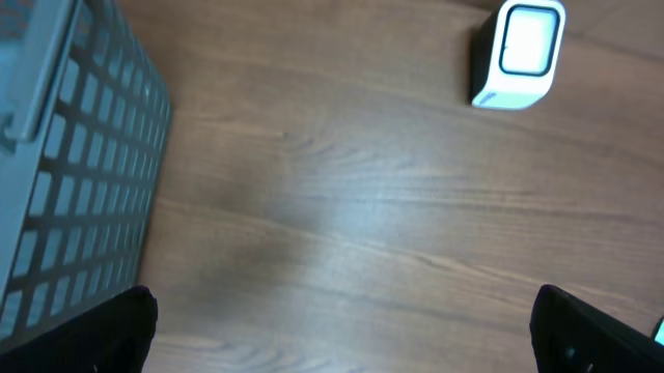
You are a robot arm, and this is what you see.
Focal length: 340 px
**Estimate the distance that separates the grey lattice bin near (x=62, y=155) and point (x=310, y=153). Use a full sentence.**
The 3D distance between the grey lattice bin near (x=62, y=155) and point (x=310, y=153) comes to 28.4 cm.

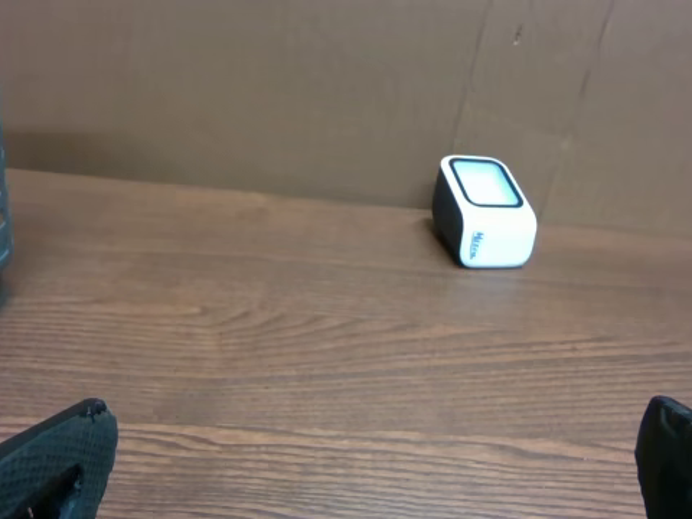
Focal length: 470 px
**Estimate the distance that separates the white scanner near (x=485, y=212) and the cardboard wall near (x=330, y=87). Use a full sentence.**
The 3D distance between the white scanner near (x=485, y=212) and the cardboard wall near (x=330, y=87) comes to 24.1 cm.

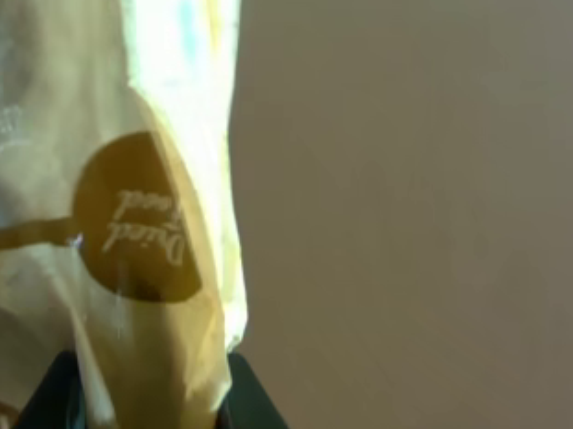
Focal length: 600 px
**Estimate the distance that separates point (x=531, y=400) and point (x=509, y=144). Use a full sentence.**
The 3D distance between point (x=531, y=400) and point (x=509, y=144) comes to 33.2 cm.

